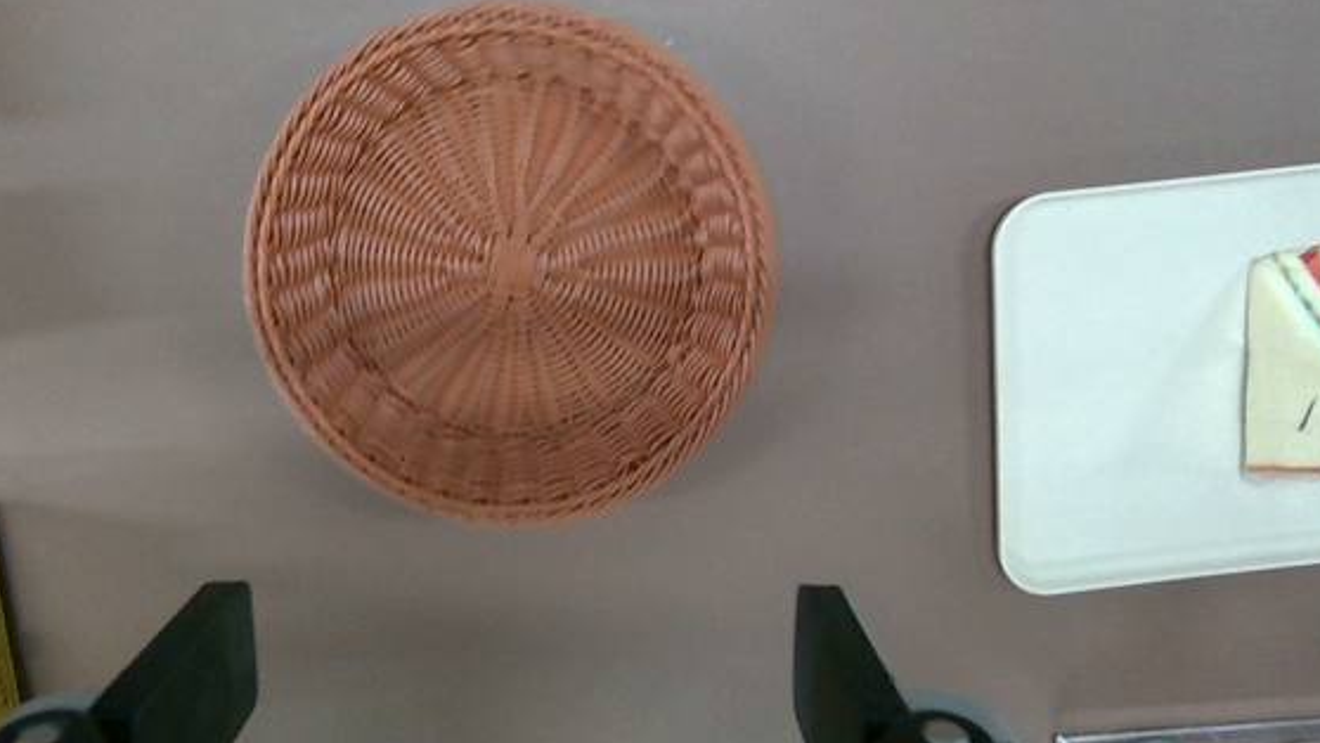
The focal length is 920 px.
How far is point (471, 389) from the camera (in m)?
0.563
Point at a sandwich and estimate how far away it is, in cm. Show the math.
Location: (1297, 365)
Endpoints: (1296, 249), (1296, 472)
Size in pixels = 472 - 249 = 223 px
Physical size ≈ 13.8 cm
Distance = focal length × physical size / size in pixels = 920 × 13.8 / 223 = 56.9 cm
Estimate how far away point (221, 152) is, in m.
0.546
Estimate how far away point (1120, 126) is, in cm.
55.6
